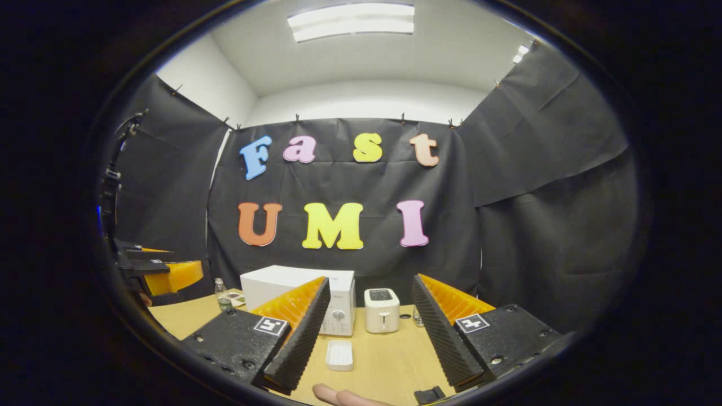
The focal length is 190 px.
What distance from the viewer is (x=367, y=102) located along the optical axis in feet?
5.364

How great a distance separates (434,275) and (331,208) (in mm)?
781

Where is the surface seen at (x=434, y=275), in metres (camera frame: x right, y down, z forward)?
(0.426, 0.465, 0.952)

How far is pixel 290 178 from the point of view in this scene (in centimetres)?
110.3

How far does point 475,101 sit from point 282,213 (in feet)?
8.736

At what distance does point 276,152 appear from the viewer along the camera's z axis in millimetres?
1131

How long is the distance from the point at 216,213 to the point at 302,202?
0.621 meters

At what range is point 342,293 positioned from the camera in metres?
0.526

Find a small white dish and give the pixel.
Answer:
(339, 354)

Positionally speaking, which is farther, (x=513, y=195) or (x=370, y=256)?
(x=370, y=256)

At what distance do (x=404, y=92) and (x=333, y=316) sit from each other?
2.340 m

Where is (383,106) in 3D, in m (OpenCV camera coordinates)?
(0.213, -1.193, 1.612)

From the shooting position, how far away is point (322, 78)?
176.1cm

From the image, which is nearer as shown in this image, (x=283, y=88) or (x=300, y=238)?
(x=300, y=238)

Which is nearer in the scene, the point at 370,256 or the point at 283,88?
the point at 370,256

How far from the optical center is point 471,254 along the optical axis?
0.936 metres

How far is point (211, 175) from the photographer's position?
928mm

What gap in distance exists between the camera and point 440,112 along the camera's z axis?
157.8 centimetres
